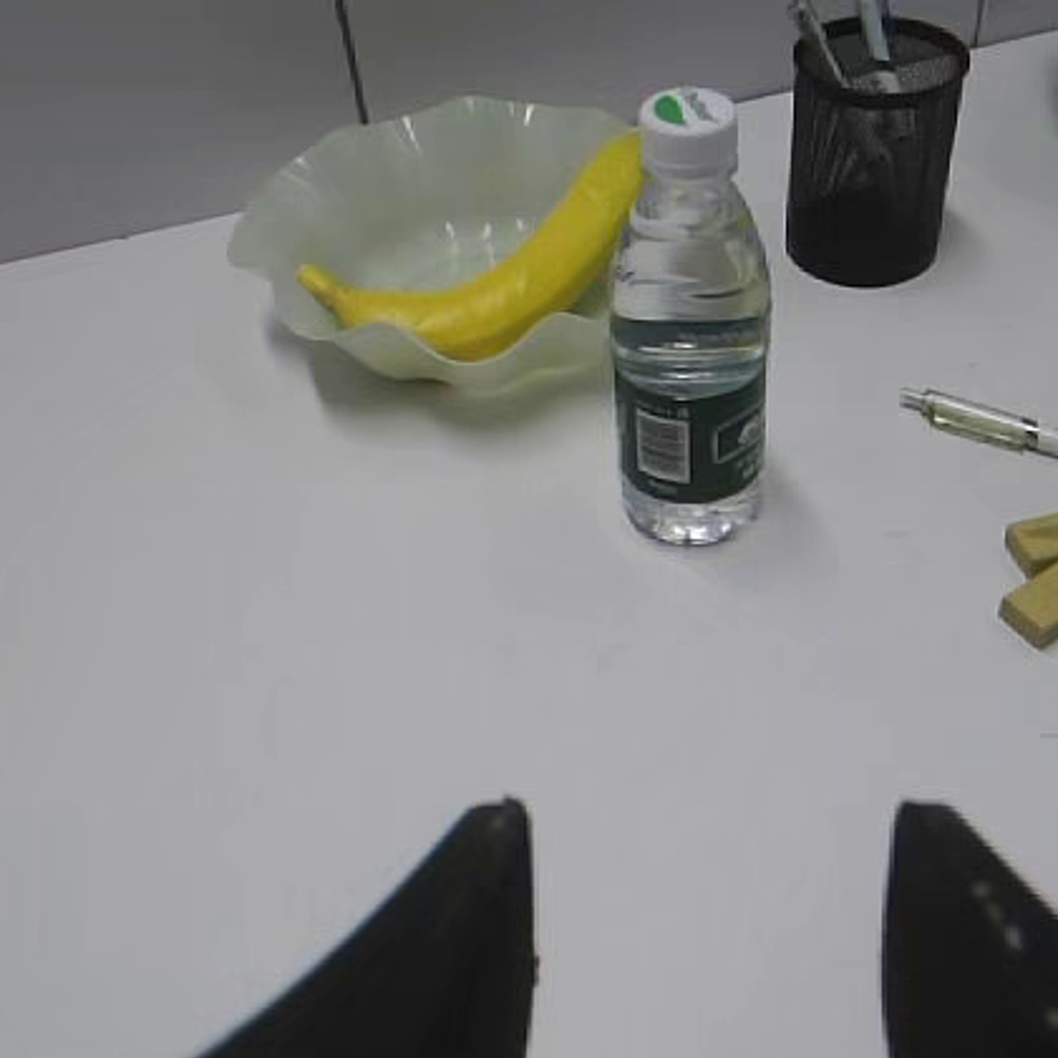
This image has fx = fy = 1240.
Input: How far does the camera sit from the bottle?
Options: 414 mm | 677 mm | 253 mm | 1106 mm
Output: 414 mm
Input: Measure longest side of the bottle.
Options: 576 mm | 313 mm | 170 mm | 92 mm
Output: 170 mm
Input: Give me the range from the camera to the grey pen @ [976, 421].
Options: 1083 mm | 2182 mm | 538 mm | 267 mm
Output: 538 mm
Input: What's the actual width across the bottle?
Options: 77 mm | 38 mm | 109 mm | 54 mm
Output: 54 mm
